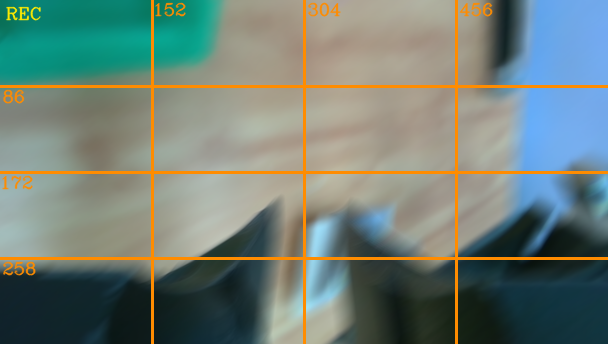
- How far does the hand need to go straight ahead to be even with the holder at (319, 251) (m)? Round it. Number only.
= 0.06
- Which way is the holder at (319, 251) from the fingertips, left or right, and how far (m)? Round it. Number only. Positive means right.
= 0.01
